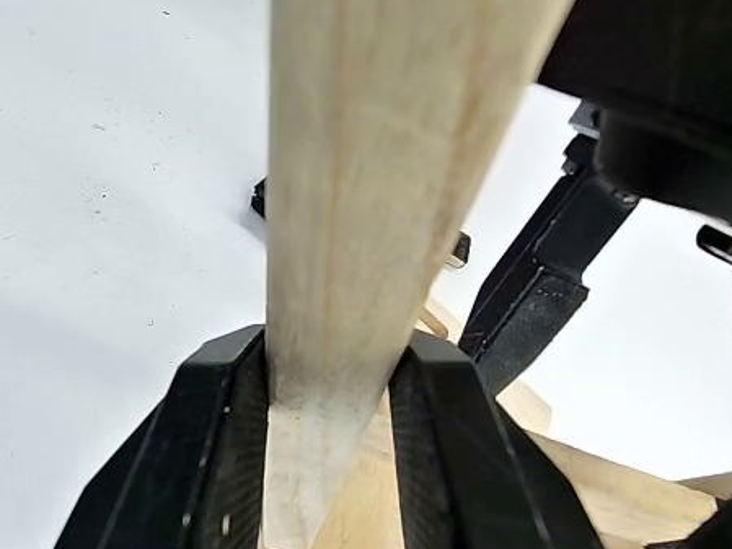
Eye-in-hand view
Distance of the wooden leg at pixel (387, 134) from the lens (meters)? Just the number. 0.054
Say the depth of the surface at (530, 56). [meters] Just the number. 0.049
I'm trying to figure out how much farther back the surface at (111, 10) is than the surface at (12, 326). Any idea (meters)? Just the number. 0.095
